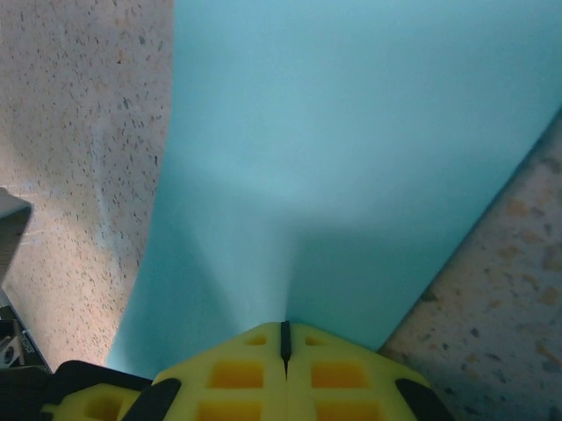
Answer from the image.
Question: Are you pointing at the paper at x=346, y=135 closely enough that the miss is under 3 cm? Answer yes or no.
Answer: no

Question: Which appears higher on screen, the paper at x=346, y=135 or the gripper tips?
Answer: the paper at x=346, y=135

